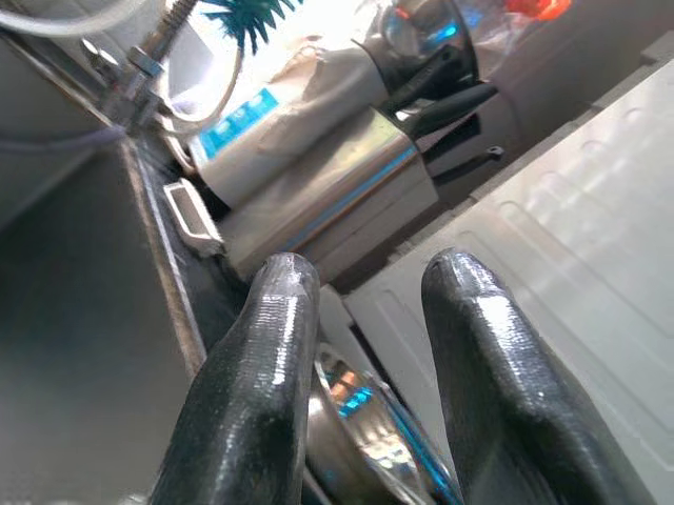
**Question:** Distance of the spot at (424,471) from the lens? A rough figure will do.
**Answer:** 364 mm

**Question:** Kindly provide the distance between the spot at (166,375) and the spot at (272,183). A rough figure will do.
**Answer:** 245 mm

**Question:** Please determine how far apart the spot at (625,264) and the spot at (368,52) are. A rough figure will do.
**Answer:** 458 mm

**Question:** What's the depth of the spot at (349,154) in this frame? A rough figure will do.
**Answer:** 442 mm

**Question:** Range to the spot at (368,52)? A rough figure will do.
**Answer:** 475 mm

**Question:** Compute the depth of the spot at (272,183) in camera coordinates. A rough figure will do.
**Answer:** 466 mm

**Question:** what depth is the spot at (166,375) at
A rough figure will do.
**Answer:** 285 mm

